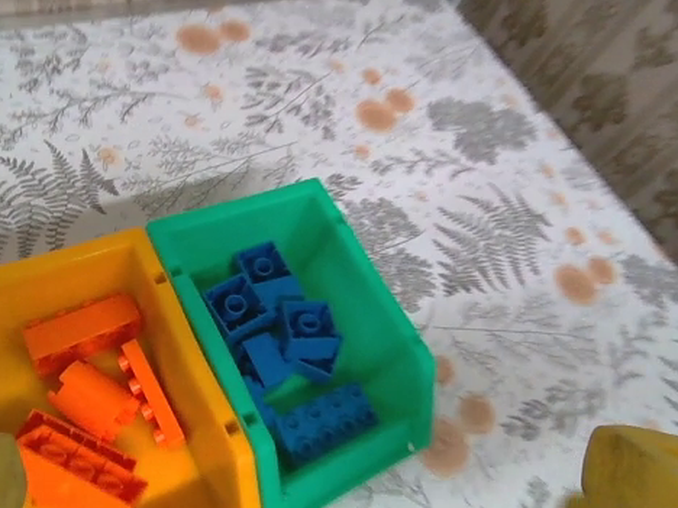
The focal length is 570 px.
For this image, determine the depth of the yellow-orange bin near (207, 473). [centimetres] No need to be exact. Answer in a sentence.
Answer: In this image, the depth of the yellow-orange bin near (207, 473) is roughly 32 centimetres.
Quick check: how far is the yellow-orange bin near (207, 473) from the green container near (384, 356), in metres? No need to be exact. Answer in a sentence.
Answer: The real-world distance between the yellow-orange bin near (207, 473) and the green container near (384, 356) is approximately 0.13 metres.
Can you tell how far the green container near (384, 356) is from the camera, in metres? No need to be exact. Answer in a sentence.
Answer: The camera sees the green container near (384, 356) at a depth of 0.35 metres.
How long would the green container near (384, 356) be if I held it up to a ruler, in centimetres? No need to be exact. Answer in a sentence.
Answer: The span of the green container near (384, 356) along its longest direction is 18 centimetres.
